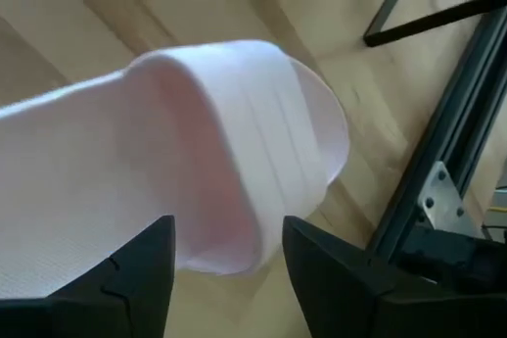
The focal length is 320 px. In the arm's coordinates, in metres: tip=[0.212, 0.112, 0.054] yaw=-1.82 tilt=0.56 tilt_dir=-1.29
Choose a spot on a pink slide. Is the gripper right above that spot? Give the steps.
Pink slide: pixel (0, 218)
Going straight down, the gripper lands at: (169, 203)
Offset right in the image ≈ -0.074 m
Offset up in the image ≈ 0.000 m
Image right, in the arm's axes = (cos(yaw), sin(yaw)) = (cos(-1.82), sin(-1.82)) = (-0.247, -0.969)
Image up, in the arm's axes = (-sin(yaw), cos(yaw)) = (0.969, -0.247)
Move = offset right × image right + offset up × image up = -0.074 × (-0.247, -0.969) + 0.000 × (0.969, -0.247) = (0.018, 0.072) m
Goal = tip + move = (0.212, 0.112) + (0.018, 0.072) = (0.230, 0.184) m
Length of the move = √(0.018² + 0.072²) = 0.074 m
Lined up (within 0.02 m)? 0.074 ≥ 0.02, so no
